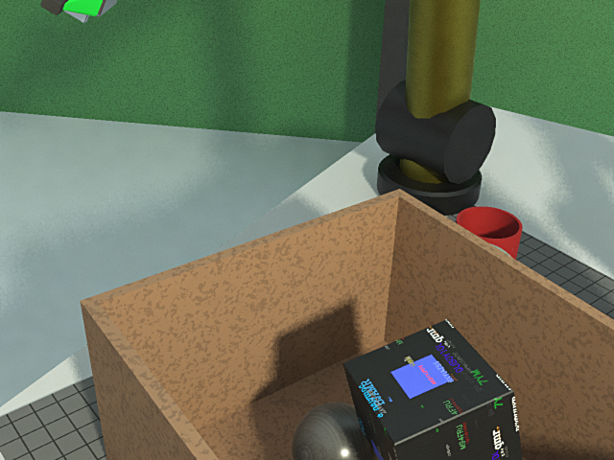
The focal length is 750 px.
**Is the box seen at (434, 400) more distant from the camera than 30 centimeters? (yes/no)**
yes

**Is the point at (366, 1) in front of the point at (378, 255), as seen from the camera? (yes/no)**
no

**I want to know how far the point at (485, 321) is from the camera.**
62.0 centimeters

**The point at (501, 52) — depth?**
263.8 centimeters

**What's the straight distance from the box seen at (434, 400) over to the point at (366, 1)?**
234.1 centimeters

